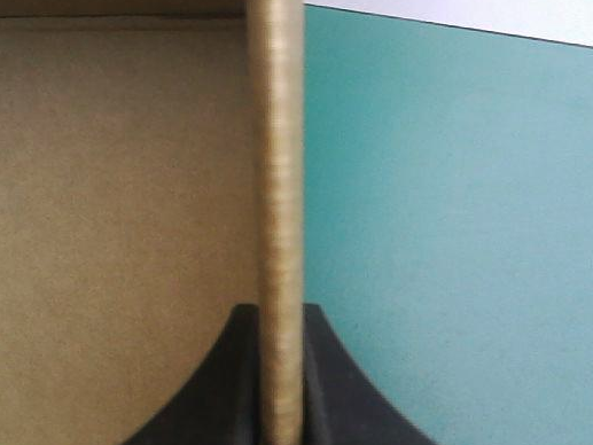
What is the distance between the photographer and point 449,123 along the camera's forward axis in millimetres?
407

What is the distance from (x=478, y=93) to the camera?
41.2 cm

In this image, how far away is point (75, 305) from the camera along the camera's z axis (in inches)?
7.44

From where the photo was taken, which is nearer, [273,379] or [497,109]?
[273,379]

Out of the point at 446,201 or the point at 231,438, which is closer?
the point at 231,438

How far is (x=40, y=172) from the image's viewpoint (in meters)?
0.184

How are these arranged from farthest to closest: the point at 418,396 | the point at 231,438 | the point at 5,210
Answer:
1. the point at 418,396
2. the point at 5,210
3. the point at 231,438

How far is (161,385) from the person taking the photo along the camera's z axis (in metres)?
0.188

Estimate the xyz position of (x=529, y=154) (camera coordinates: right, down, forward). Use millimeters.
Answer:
(156, -46, 389)

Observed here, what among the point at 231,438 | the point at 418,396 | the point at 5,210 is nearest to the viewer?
the point at 231,438

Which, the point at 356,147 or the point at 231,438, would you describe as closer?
the point at 231,438

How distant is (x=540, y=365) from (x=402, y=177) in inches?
5.68

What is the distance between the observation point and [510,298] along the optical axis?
36.0cm

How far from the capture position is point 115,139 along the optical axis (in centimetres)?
18.0

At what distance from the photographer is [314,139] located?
0.422 m

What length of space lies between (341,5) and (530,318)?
29.0 centimetres

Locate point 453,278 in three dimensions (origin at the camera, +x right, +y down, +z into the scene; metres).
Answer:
(0.100, 0.035, 0.368)

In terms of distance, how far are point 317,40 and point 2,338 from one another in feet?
1.125

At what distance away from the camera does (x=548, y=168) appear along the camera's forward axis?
0.384m

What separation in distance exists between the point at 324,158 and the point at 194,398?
34.2 centimetres

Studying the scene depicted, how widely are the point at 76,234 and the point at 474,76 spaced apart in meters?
0.327

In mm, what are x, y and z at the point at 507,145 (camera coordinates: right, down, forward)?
(144, -53, 394)

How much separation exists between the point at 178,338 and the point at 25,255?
0.059 metres
